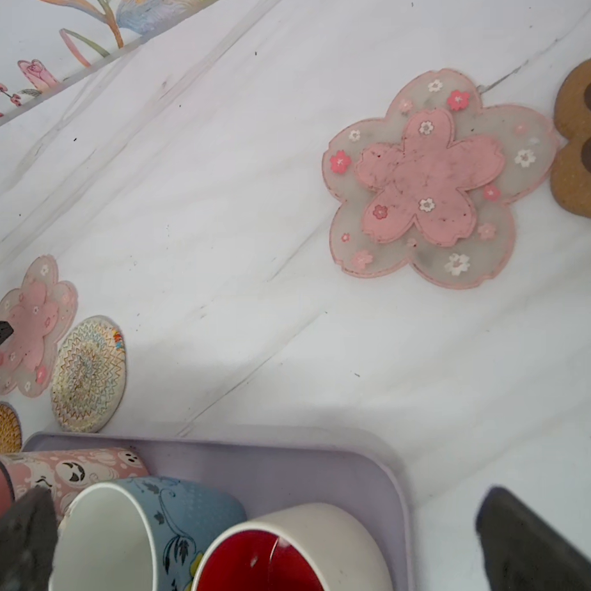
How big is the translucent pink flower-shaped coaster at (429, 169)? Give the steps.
True size: about 13.9 cm
Opposite edges: (384, 274), (472, 83)
Apparent size = sqrt((472 - 384)^2 + (274 - 83)^2) = 210 px
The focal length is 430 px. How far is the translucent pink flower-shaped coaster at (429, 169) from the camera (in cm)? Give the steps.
Distance = focal length * true size / apparent size = 430 * 13.9 / 210 = 28.5 cm
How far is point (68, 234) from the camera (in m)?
0.51
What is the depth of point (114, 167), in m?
0.50
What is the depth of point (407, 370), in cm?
27.3
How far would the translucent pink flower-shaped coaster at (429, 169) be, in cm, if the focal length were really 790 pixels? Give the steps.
Distance = focal length * true size / apparent size = 790 * 13.9 / 210 = 52.3 cm
